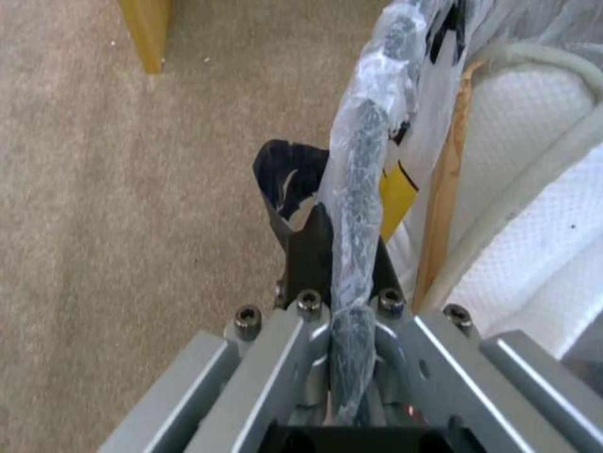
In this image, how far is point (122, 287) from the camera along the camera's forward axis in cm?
40.3

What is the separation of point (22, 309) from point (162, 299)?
0.171m

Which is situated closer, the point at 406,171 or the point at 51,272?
the point at 406,171

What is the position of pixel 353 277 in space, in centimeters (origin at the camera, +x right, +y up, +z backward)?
(1.7, -1.2, -10.0)

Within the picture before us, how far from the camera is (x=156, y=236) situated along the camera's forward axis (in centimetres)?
42.7

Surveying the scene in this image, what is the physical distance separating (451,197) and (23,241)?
1.697ft

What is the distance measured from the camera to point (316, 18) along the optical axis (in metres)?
0.574

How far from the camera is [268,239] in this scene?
17.33 inches

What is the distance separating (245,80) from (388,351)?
0.490 meters

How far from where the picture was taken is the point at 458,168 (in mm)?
159

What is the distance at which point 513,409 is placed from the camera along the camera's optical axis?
62mm

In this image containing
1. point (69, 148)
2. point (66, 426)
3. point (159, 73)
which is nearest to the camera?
point (66, 426)

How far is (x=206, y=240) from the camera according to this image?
0.431 metres

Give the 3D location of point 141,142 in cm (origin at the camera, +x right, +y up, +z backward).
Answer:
(-24.4, 9.9, -46.8)

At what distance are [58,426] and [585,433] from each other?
46.8cm

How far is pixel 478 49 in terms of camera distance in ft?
0.504

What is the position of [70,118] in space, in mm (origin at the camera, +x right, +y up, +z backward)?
(-357, 127, -470)

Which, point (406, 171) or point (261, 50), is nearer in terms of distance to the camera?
point (406, 171)

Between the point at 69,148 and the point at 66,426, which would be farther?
the point at 69,148

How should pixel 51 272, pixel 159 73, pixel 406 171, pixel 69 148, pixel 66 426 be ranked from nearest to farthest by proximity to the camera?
pixel 406 171, pixel 66 426, pixel 51 272, pixel 69 148, pixel 159 73

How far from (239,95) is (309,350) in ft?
1.542

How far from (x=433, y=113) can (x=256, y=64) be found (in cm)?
44.5

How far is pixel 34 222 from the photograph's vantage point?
0.418 m
